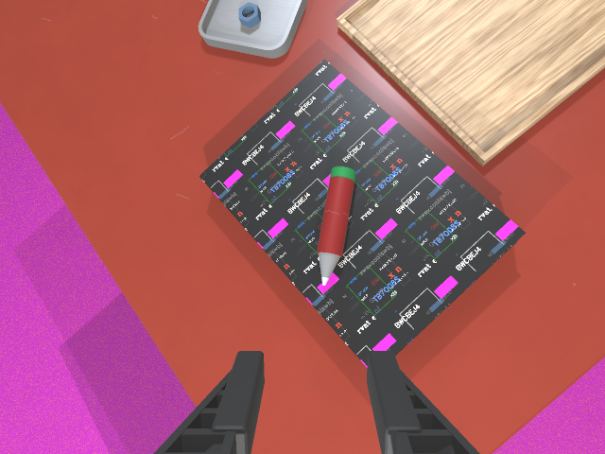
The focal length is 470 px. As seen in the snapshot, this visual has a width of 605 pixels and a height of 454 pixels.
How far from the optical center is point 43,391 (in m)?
1.185

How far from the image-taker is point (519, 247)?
355mm

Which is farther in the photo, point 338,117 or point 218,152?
point 218,152

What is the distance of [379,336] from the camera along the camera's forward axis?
13.08 inches

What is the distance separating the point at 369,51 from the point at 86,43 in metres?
0.308

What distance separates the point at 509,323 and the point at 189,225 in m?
0.276

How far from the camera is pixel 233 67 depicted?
454 mm

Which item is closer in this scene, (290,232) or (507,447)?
(290,232)

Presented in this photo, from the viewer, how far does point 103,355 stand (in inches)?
46.14

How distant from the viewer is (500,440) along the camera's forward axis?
0.326 metres

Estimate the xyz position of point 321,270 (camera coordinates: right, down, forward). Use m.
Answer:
(0.014, 0.032, 0.340)

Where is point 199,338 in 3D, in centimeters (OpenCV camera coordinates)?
(-8.6, 9.4, 39.3)

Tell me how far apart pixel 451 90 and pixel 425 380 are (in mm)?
237

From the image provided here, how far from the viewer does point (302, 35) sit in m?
0.445

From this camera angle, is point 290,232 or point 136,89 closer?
point 290,232

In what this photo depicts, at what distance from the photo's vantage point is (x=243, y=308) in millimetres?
391

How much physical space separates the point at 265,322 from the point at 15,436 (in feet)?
3.730
